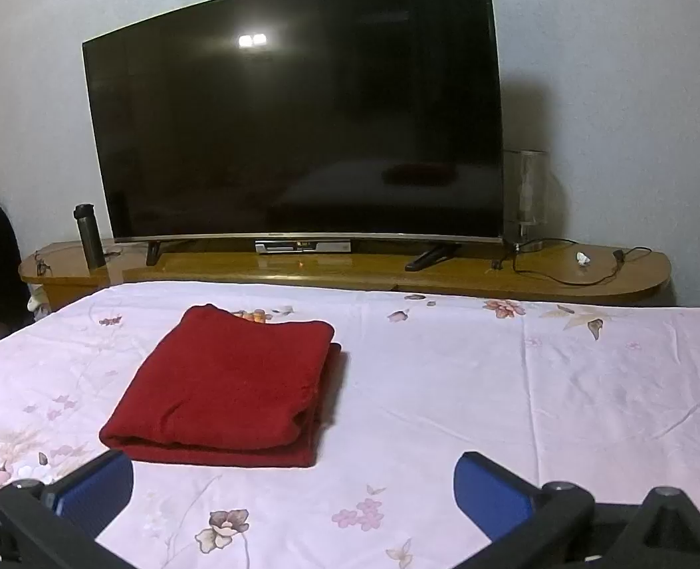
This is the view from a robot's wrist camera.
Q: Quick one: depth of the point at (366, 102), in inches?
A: 45.8 in.
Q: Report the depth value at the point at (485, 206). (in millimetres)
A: 1182 mm.
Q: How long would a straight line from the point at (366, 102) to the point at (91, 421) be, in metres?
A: 0.956 m.
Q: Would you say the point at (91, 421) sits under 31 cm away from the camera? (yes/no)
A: No.
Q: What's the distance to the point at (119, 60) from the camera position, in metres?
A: 1.257 m.
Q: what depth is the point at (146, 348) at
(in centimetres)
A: 67.3 cm.
